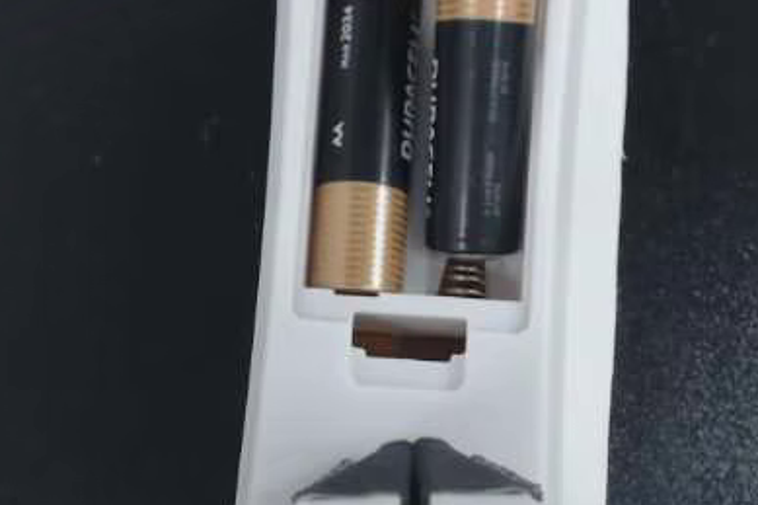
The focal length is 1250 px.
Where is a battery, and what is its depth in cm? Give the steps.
Position in the image: (367, 104)
Edge pixels: (318, 118), (415, 126)
Span in pixels = sqrt((415 - 318)**2 + (126 - 118)**2) = 97 px
True span ~ 1.4 cm
Distance = focal length * true span / span in pixels = 1250 * 1.4 / 97 = 18.0 cm
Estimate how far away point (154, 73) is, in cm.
19.5
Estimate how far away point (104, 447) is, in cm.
19.1
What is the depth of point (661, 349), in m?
0.192
